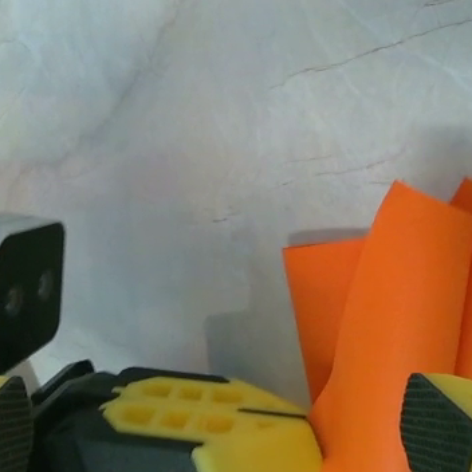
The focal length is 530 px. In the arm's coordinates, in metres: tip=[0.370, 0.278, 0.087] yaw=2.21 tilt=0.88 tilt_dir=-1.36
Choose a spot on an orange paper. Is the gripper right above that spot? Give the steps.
Orange paper: at (420, 295)
Where the gripper would land: (383, 323)
Error right in the image ≈ 0.009 m
Error up in the image ≈ 0.008 m
Image right, in the arm's axes = (cos(yaw), sin(yaw)) = (cos(2.21), sin(2.21)) = (-0.597, 0.803)
Image up, in the arm's axes = (-sin(yaw), cos(yaw)) = (-0.803, -0.597)
Move = error right · image right + error up · image up = 0.009 · (-0.597, 0.803) + 0.008 · (-0.803, -0.597) = (-0.012, 0.002) m
New position = tip + move = (0.370, 0.278) + (-0.012, 0.002) = (0.358, 0.280) m
Length of the move = √((-0.012)² + 0.002²) = 0.012 m
Lined up (within 0.02 m)? 0.012 < 0.02, so yes
